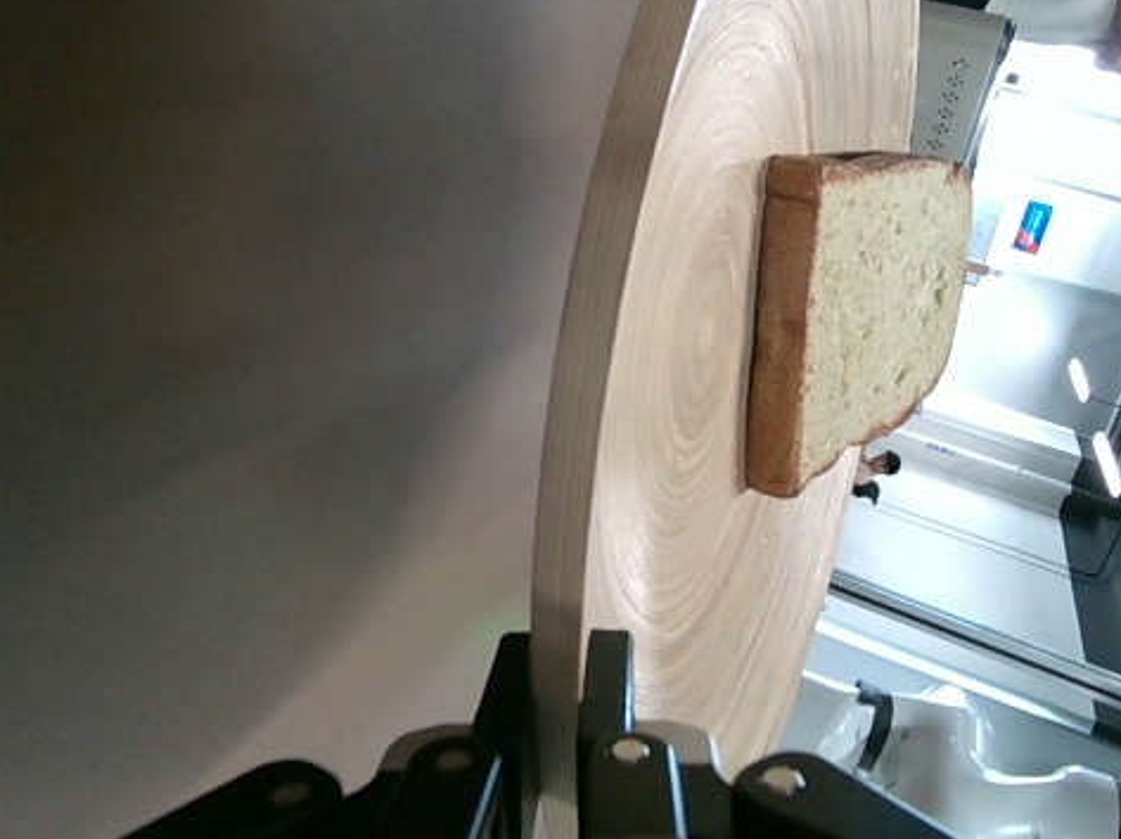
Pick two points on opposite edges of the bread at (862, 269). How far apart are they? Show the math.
Actual size ≈ 9.2 cm
Edge pixels: (847, 447), (872, 154)
Size in the image = √((872 - 847)² + (447 - 154)²) = 294 px
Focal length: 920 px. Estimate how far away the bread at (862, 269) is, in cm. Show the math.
Distance from the camera = focal length × actual size / size in the image = 920 × 9.2 / 294 = 28.8 cm
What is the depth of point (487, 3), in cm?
31.9
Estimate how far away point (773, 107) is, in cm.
24.1
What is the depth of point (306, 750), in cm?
35.1
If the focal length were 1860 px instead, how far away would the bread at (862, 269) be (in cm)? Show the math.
Distance from the camera = focal length × actual size / size in the image = 1860 × 9.2 / 294 = 58.2 cm
